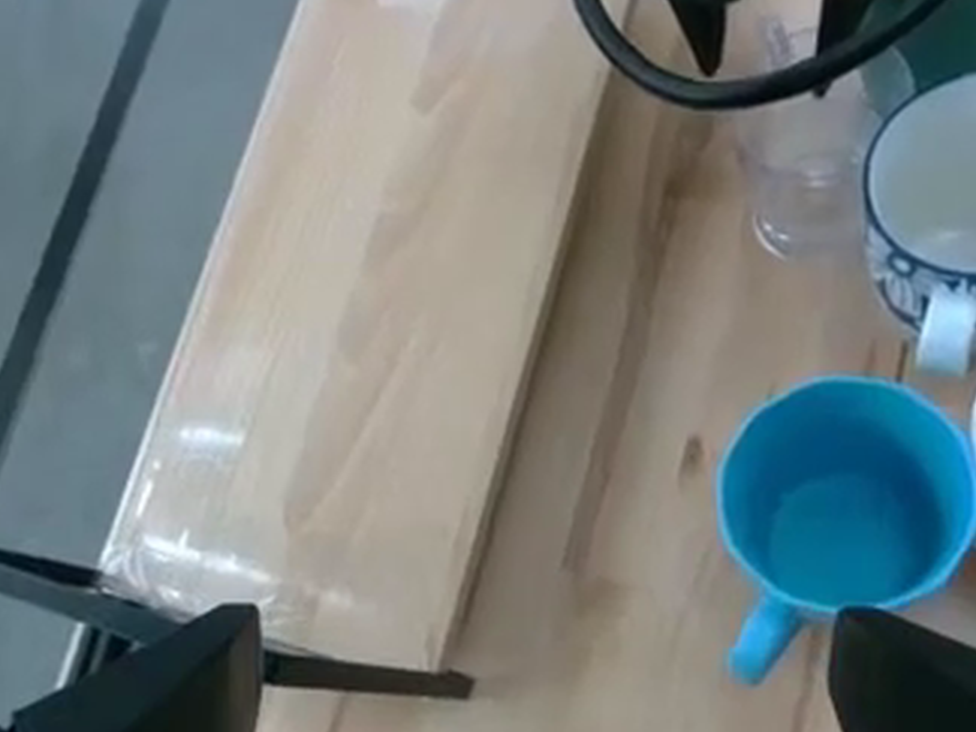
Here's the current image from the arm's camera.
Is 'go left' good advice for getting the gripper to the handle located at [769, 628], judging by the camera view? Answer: no
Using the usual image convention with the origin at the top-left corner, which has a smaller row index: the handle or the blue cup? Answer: the blue cup
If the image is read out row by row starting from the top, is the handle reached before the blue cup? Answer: no
